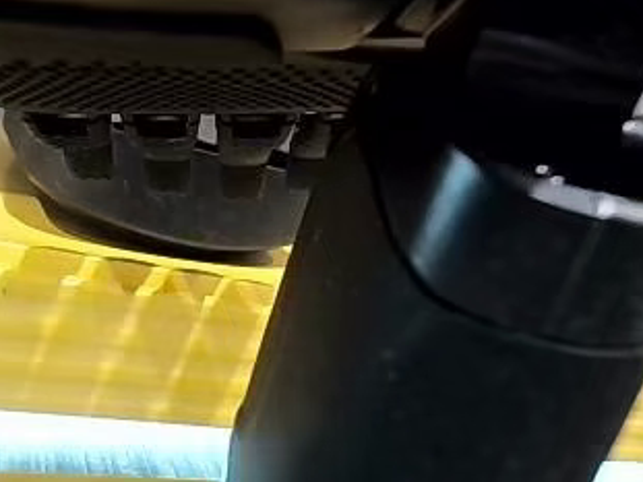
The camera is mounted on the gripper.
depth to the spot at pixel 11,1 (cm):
5.6
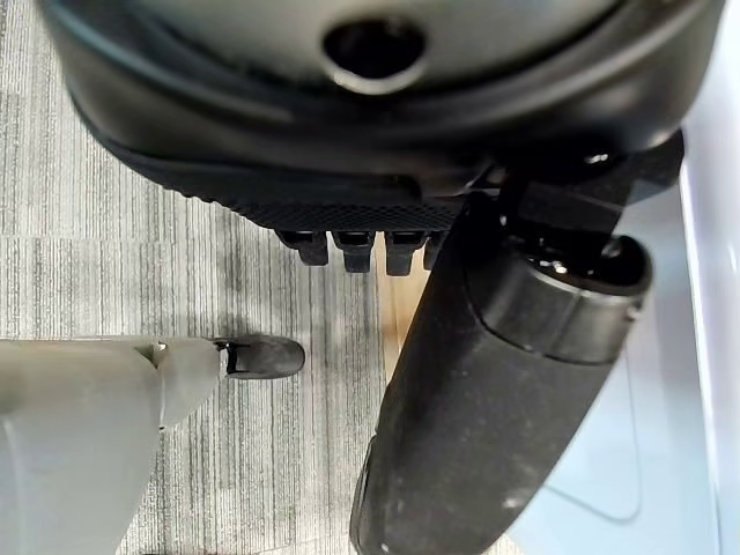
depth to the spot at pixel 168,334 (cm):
53.8
